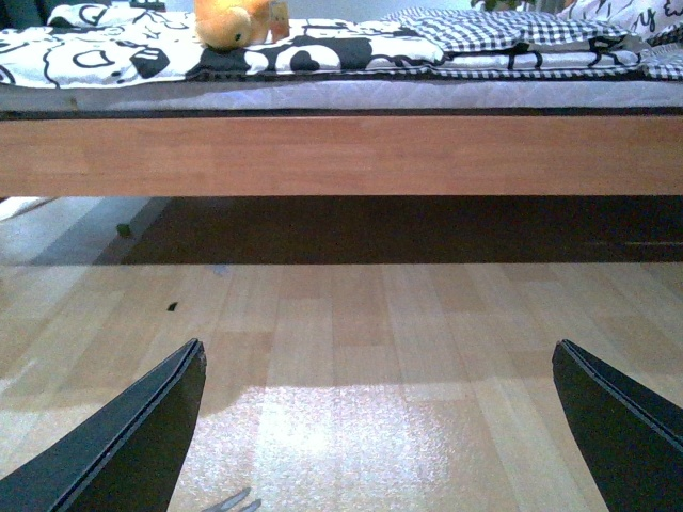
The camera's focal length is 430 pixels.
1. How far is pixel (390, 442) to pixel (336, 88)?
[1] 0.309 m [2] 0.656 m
2
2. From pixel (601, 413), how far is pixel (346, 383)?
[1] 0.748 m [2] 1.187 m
1
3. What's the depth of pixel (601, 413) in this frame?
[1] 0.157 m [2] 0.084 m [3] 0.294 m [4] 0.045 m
2
